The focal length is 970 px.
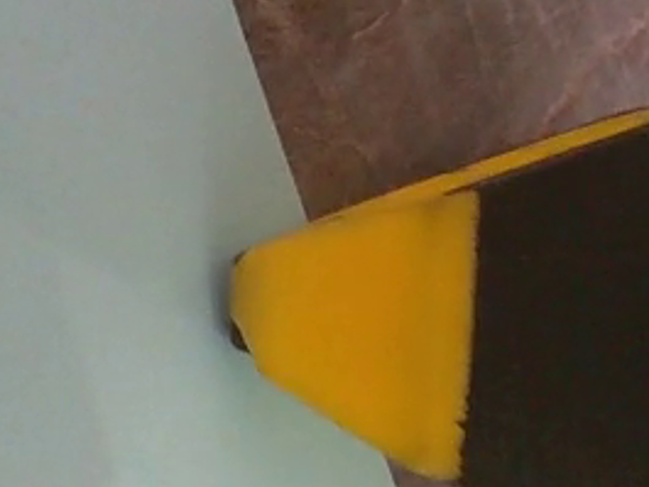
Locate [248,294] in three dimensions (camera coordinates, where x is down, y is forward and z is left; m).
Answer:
(0.007, 0.132, 0.010)

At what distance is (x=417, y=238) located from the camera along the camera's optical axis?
112mm

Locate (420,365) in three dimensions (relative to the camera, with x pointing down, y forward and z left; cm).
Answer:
(1.4, 11.3, -1.1)

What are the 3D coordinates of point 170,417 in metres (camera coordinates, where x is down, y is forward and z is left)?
(0.024, 0.130, 0.021)

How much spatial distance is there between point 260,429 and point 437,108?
0.222 feet

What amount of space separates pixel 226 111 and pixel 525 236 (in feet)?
0.17

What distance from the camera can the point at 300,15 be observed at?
0.500 ft

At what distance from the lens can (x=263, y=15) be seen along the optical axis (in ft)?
0.48

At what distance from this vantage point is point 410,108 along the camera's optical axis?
16.9 cm

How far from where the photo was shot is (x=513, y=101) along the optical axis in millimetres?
190

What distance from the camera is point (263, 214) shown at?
0.14 metres

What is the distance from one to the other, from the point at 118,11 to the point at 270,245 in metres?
0.04

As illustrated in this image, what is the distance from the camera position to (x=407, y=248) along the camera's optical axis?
0.370ft

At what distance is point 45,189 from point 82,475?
0.120 feet

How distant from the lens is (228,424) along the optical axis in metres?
0.14

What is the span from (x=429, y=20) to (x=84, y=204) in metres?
0.08

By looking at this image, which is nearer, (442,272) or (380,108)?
(442,272)

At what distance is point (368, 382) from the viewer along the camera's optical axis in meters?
0.12

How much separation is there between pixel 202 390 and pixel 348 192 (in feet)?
0.14
